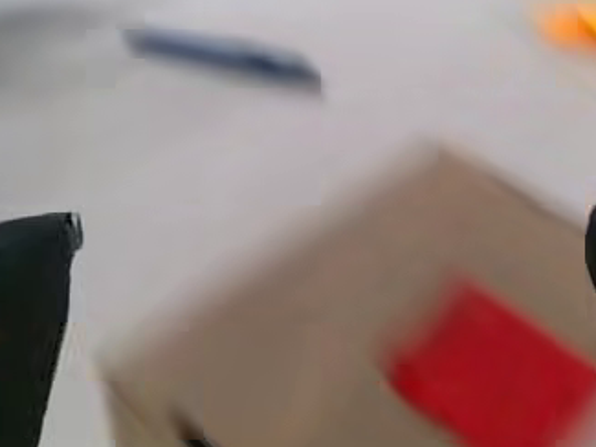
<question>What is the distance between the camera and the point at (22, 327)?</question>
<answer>~8.3cm</answer>
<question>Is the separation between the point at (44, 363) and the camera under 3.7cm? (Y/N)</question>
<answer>N</answer>
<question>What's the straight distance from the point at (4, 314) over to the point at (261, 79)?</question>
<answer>~37.6cm</answer>
